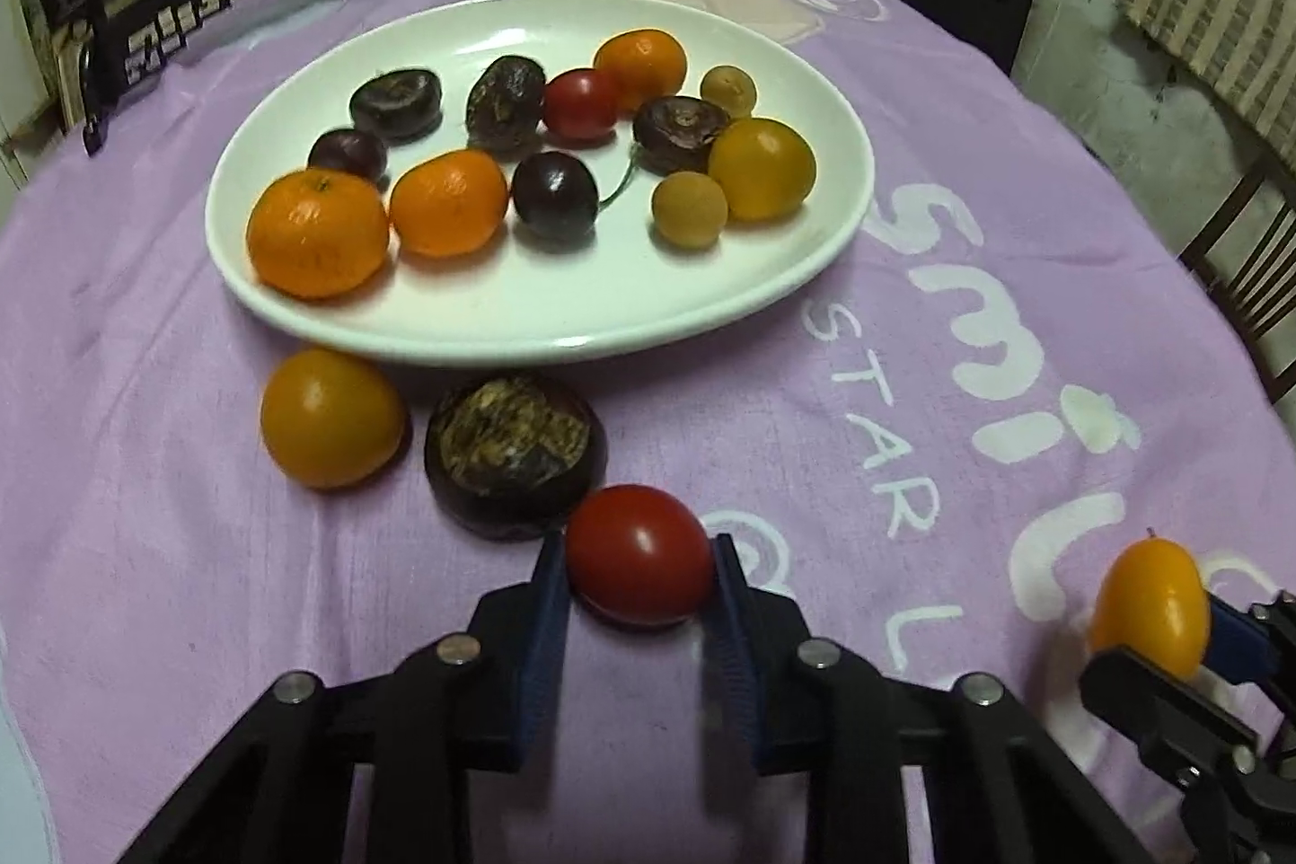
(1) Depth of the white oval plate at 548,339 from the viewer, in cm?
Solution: In camera coordinates, the white oval plate at 548,339 has a depth of 12 cm.
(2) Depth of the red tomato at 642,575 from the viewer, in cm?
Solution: In camera coordinates, the red tomato at 642,575 has a depth of 10 cm.
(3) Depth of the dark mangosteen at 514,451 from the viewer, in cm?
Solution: In camera coordinates, the dark mangosteen at 514,451 has a depth of 11 cm.
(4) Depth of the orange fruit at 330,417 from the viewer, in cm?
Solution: In camera coordinates, the orange fruit at 330,417 has a depth of 11 cm.
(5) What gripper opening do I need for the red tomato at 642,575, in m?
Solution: For the red tomato at 642,575, the width is 0.03 m.
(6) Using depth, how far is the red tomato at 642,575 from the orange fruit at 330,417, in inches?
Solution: In the real scene, the red tomato at 642,575 and the orange fruit at 330,417 are separated by 3 in, point to point.
